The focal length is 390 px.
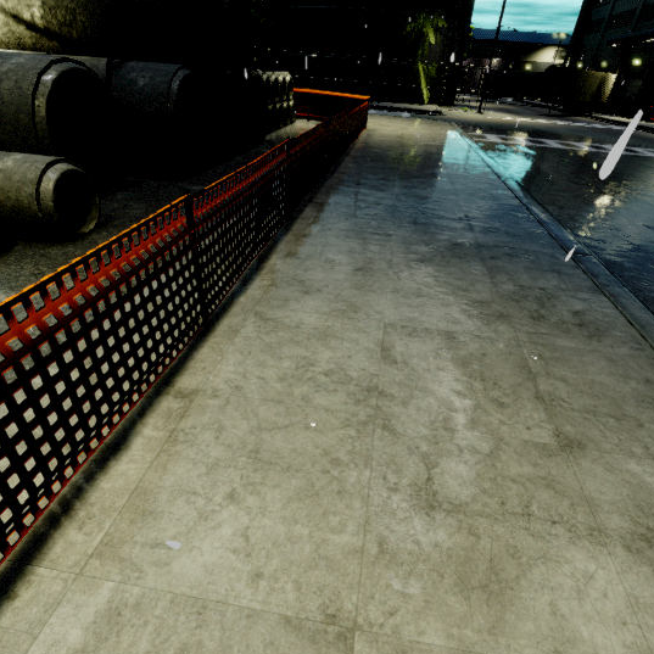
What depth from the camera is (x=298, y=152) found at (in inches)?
237

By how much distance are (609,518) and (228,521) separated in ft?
6.79

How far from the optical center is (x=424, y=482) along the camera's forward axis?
2.22 meters

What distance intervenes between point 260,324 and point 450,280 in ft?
7.65

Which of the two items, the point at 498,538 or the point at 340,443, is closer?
the point at 498,538

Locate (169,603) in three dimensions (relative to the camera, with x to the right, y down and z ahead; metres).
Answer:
(-0.67, 1.19, 1.66)

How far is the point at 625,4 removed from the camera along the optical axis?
4329 cm

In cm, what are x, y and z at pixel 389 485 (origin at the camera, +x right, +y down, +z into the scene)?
(36, 91, 219)

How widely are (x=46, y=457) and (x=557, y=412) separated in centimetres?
314

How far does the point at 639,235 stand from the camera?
7.30 meters

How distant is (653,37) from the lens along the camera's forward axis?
35.1m

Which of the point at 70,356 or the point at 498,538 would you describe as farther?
the point at 70,356

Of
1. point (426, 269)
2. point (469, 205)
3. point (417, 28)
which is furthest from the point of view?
point (417, 28)

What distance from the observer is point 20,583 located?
1.71 meters

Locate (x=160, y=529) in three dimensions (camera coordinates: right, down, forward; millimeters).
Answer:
(-828, 1007, 1932)

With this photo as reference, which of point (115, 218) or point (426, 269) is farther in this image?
point (115, 218)

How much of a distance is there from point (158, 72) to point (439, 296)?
23.5 ft

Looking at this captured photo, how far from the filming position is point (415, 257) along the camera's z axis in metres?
5.07

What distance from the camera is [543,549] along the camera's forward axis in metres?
1.91

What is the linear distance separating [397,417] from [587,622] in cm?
139

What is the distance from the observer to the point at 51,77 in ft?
18.8

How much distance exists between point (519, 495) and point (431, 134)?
17.2m

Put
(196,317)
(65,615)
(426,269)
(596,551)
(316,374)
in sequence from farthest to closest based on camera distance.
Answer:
1. (426,269)
2. (196,317)
3. (316,374)
4. (596,551)
5. (65,615)
